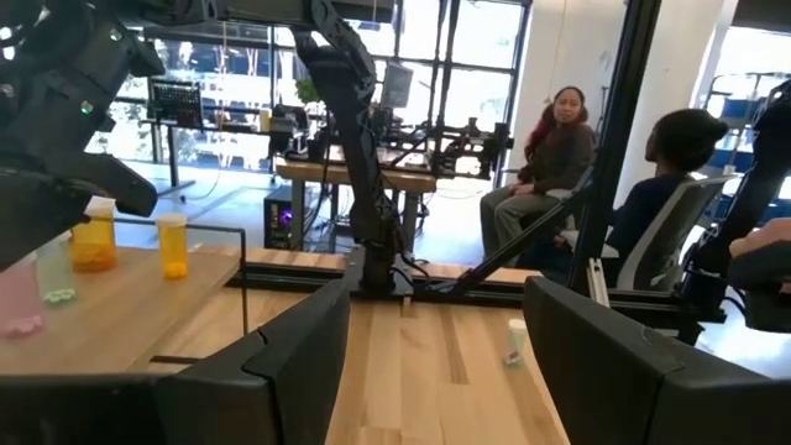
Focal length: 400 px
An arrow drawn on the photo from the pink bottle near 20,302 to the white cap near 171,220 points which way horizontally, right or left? Right.
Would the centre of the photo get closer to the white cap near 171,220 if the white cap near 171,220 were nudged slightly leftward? No.
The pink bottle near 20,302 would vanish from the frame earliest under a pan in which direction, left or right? Right.
